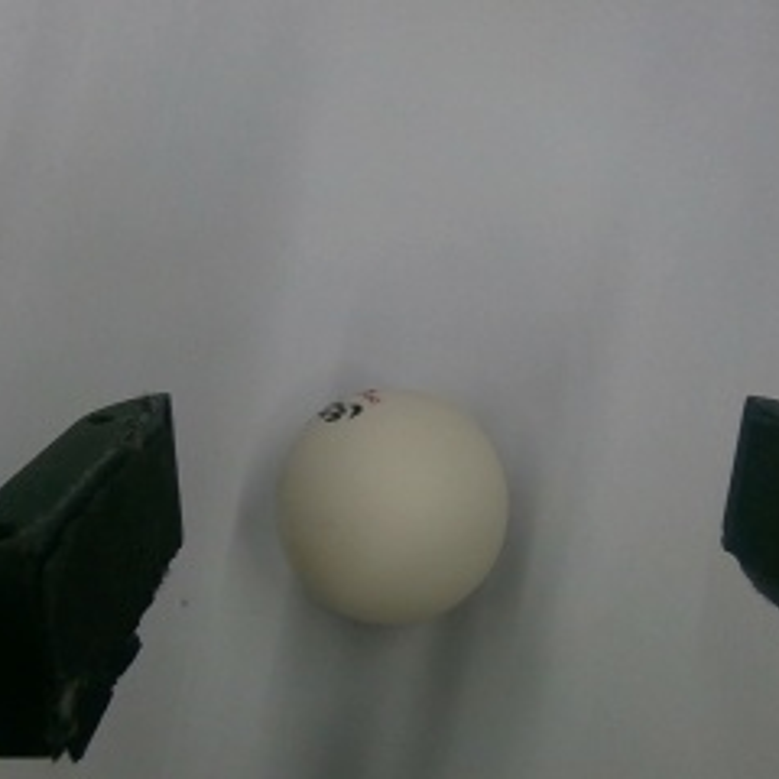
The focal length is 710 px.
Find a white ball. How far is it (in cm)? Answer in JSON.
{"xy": [394, 485], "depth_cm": 10.8}
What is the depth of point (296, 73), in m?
0.158
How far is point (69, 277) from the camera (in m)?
0.153
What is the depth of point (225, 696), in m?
0.142
